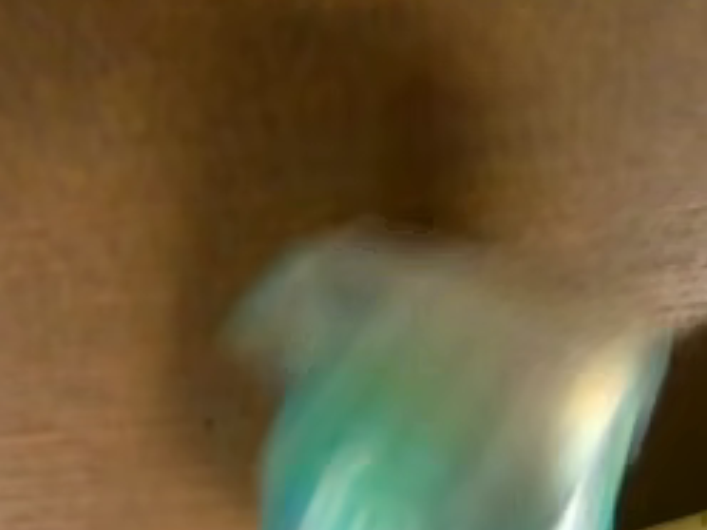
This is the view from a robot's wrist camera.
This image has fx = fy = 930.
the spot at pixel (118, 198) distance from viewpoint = 14.9 centimetres.
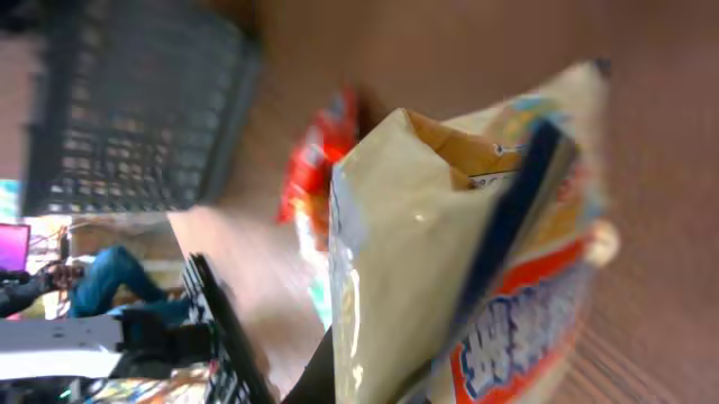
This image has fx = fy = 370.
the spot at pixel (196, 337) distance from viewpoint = 54.0 centimetres.
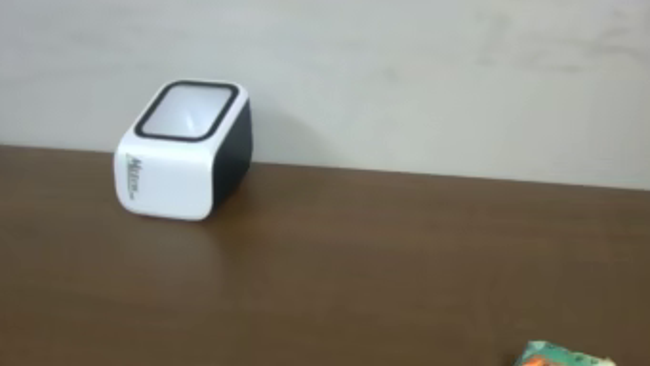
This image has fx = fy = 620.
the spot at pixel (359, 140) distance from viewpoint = 63.5 centimetres.
